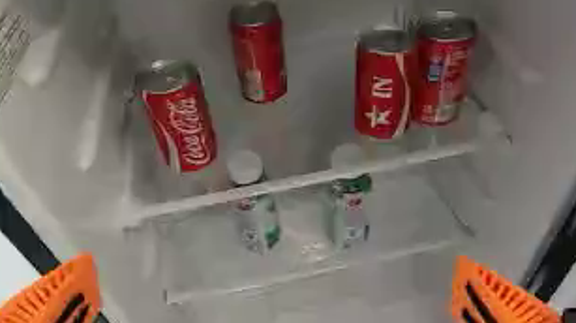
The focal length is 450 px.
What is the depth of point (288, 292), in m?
0.719
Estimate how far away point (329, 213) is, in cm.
55.7
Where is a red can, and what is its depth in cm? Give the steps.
Location: (171, 83)
Edge pixels: (163, 60), (190, 171)
Size in the image = √((190 − 163)² + (171 − 60)²) = 114 px
True size ≈ 11.1 cm
Distance = focal length × true size / size in the image = 450 × 11.1 / 114 = 43.8 cm
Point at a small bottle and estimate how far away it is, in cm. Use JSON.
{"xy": [259, 224], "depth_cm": 56.3}
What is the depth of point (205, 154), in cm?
45.2
